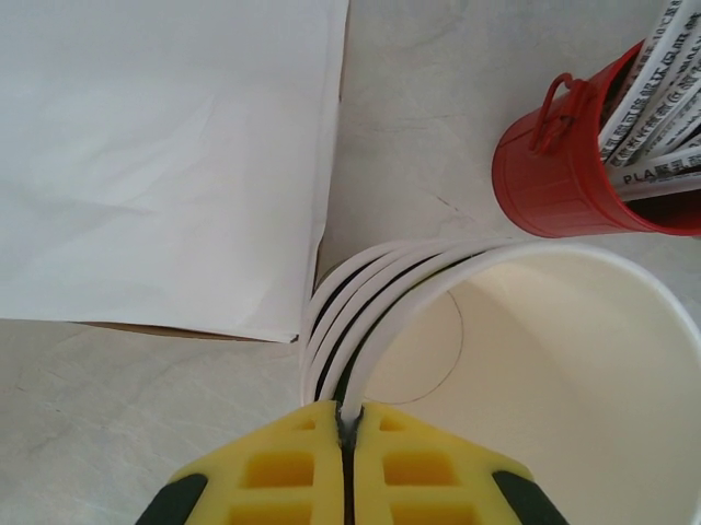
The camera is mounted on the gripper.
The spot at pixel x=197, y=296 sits 0.228 meters from the camera.
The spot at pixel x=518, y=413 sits 0.147 meters from the camera.
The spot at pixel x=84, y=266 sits 0.220 meters from the camera.
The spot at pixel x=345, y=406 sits 0.081 meters from the camera.
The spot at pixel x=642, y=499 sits 0.110 meters from the camera.
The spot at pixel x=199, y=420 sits 0.295 meters from the camera.
